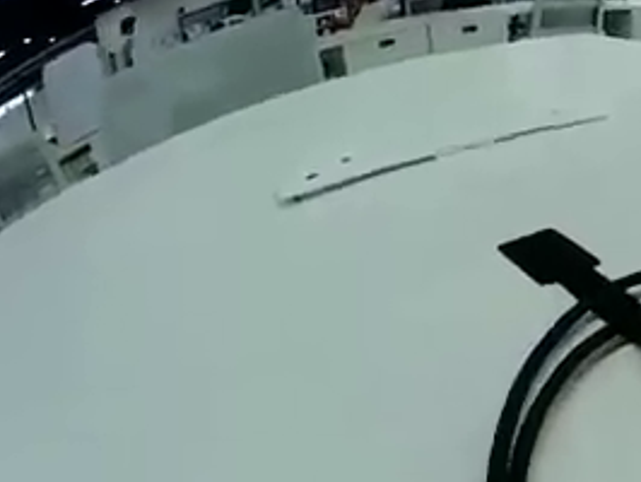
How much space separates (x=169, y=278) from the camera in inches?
13.64

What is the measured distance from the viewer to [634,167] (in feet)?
0.989

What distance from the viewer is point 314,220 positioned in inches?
13.80

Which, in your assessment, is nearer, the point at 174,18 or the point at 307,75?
the point at 307,75

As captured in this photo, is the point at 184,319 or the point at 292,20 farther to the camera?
the point at 292,20

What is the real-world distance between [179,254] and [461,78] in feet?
1.615

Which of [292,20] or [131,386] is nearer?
[131,386]

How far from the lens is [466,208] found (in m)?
0.303

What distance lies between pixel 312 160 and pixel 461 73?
37.1cm

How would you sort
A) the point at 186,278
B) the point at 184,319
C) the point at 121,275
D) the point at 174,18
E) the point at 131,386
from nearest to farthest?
the point at 131,386
the point at 184,319
the point at 186,278
the point at 121,275
the point at 174,18

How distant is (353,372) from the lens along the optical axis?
0.201 metres

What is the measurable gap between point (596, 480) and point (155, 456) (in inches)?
6.78

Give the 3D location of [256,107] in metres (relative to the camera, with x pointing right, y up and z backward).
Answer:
(-0.130, 0.243, -0.918)

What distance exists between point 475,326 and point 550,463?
77 mm

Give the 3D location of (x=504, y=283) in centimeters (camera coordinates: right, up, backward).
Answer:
(8.4, -1.9, -22.3)

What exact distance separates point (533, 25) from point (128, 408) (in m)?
2.736

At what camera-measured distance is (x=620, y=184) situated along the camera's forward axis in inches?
11.16

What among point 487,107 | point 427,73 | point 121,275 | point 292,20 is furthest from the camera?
point 292,20

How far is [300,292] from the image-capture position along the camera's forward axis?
0.271 meters

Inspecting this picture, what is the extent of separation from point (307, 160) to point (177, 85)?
0.685 meters

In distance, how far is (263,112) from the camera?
2.758ft

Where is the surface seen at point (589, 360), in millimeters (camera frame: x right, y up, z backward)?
(97, -43, -163)

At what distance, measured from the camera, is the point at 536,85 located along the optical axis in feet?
1.875
